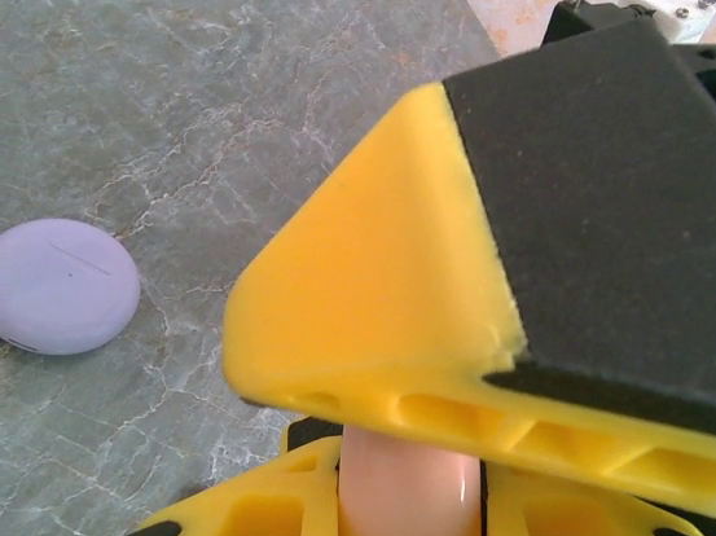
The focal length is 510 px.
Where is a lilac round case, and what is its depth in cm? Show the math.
Location: (58, 286)
Edges: (70, 220), (70, 354)
Apparent size = 354 - 220 = 134 px
Physical size ≈ 4.8 cm
Distance from the camera = focal length × physical size / apparent size = 510 × 4.8 / 134 = 18.3 cm
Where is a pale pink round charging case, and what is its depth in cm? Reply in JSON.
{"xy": [408, 524], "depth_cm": 6.3}
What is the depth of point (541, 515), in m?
0.067
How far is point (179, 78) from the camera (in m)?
0.263
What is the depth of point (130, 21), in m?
0.255
